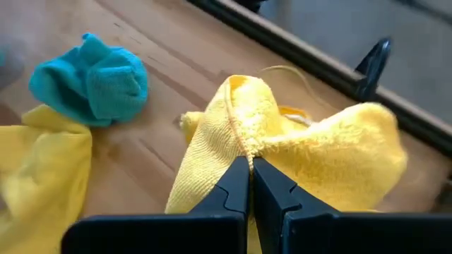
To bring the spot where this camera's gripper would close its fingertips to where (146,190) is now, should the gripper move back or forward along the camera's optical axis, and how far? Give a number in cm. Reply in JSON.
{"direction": "forward", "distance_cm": 19.9}

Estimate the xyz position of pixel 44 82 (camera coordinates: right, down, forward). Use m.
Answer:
(-0.232, -0.056, 0.283)

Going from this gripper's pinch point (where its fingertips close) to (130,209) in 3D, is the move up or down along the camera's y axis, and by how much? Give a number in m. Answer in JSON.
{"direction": "down", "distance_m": 0.089}

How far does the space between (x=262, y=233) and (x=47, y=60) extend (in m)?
0.464

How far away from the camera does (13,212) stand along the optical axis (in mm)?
253

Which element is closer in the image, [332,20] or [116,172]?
[116,172]

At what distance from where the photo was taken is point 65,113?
0.298m

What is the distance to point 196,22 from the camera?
0.386 metres

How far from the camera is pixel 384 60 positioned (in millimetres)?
296

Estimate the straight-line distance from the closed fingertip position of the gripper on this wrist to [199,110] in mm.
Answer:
239

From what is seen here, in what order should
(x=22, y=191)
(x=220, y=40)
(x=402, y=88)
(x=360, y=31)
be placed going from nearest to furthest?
(x=22, y=191) → (x=220, y=40) → (x=402, y=88) → (x=360, y=31)

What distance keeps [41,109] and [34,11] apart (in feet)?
0.748

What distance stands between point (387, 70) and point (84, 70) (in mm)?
1468

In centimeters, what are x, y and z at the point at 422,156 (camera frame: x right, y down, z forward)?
(25.3, 3.8, 29.8)

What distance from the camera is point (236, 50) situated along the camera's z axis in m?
0.364

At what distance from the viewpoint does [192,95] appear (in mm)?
346

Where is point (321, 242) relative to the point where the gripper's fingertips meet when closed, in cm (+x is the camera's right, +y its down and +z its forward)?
(0.6, 0.2, -6.8)

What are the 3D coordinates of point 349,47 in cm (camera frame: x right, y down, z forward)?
(69.7, -46.8, 132.9)

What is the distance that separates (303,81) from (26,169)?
385mm

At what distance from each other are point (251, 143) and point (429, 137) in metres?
0.307

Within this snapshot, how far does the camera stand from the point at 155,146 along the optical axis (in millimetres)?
326

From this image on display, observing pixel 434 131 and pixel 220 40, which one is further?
pixel 220 40

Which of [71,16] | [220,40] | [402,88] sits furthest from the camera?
[402,88]

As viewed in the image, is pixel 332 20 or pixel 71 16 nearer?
pixel 71 16

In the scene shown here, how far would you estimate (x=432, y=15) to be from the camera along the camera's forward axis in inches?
54.21

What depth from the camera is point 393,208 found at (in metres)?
0.282

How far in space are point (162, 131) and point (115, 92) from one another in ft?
0.272
